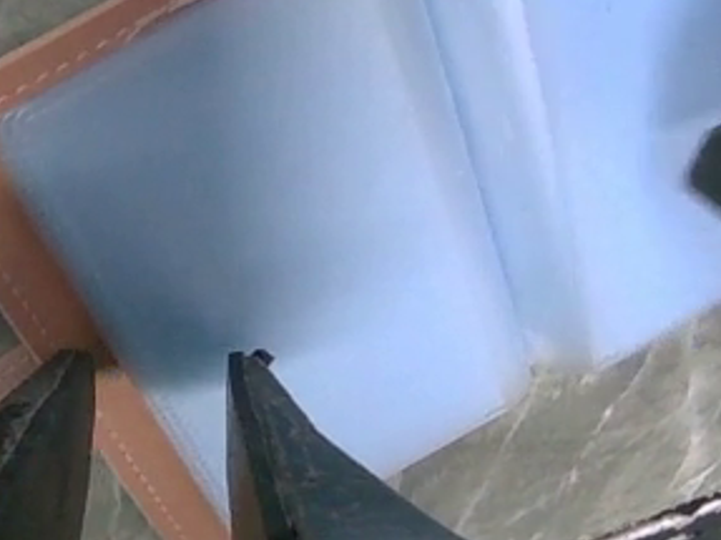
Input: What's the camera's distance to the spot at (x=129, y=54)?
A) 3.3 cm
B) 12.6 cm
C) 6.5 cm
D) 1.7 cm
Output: B)
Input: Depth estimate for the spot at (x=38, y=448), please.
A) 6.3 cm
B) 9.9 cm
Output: B)
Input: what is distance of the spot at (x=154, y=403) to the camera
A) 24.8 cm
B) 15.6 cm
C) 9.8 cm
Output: B)
